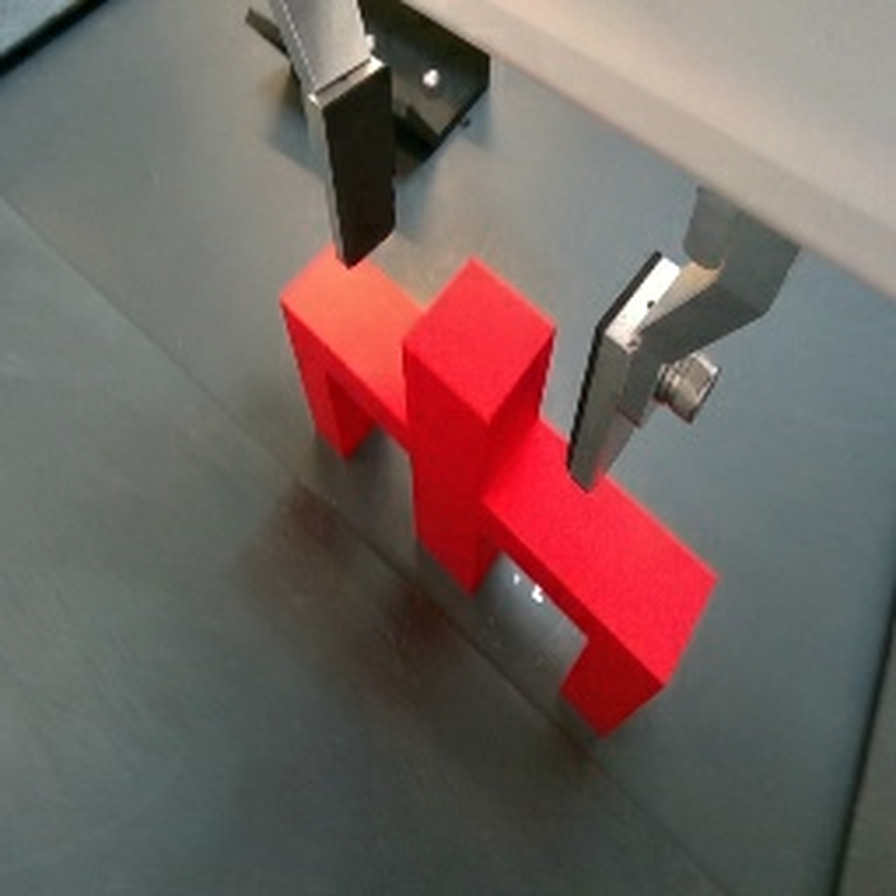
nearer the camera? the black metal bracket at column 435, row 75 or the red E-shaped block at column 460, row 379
the red E-shaped block

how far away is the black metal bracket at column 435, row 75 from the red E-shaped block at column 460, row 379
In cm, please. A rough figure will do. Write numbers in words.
twenty-five centimetres

